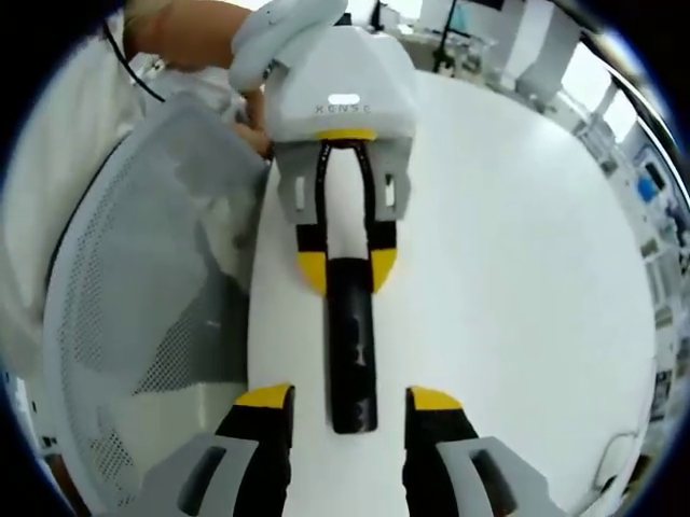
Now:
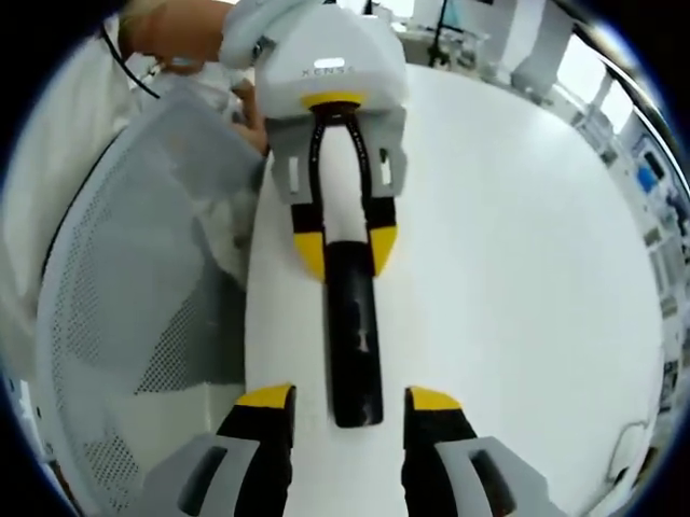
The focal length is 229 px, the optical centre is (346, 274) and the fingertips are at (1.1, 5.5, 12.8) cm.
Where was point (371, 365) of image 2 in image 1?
[368, 376]
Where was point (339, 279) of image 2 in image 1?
[339, 295]
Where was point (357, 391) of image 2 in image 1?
[354, 400]
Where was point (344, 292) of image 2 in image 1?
[344, 308]
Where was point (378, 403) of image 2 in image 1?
[374, 411]
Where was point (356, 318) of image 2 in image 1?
[354, 333]
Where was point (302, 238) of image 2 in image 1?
[306, 256]
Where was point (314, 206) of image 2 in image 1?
[318, 226]
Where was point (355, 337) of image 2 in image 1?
[353, 351]
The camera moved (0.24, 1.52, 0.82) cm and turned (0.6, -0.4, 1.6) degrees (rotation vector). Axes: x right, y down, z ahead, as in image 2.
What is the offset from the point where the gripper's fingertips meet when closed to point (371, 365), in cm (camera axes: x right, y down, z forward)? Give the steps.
Same point in image 1: (368, 376)
Lens distortion: too large to triangulate
Depth ≈ 16.9 cm
Right of the camera ≈ 1.9 cm
Down from the camera ≈ 7.2 cm
From the fingertips = (right, down, depth) - fingertips = (1.9, 7.2, 16.9) - (1.1, 5.5, 12.8) = (0.8, 1.7, 4.1) cm
Between the fingers? no
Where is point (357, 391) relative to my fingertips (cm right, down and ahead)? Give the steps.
Same point in image 1: (354, 400)
Lens distortion: too large to triangulate
Depth ≈ 16.2 cm
Right of the camera ≈ 0.8 cm
Down from the camera ≈ 9.2 cm
From the fingertips = (right, down, depth) - fingertips = (0.8, 9.2, 16.2) - (1.1, 5.5, 12.8) = (-0.3, 3.7, 3.4) cm
Between the fingers? no
